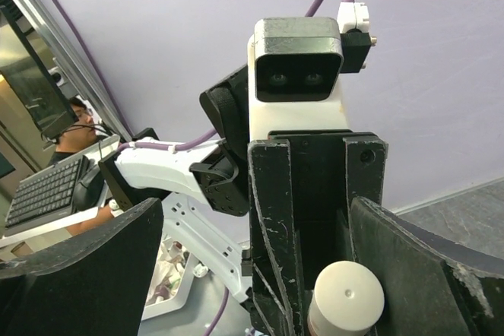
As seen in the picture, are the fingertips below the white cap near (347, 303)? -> no
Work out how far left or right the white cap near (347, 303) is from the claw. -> right 0.030 m
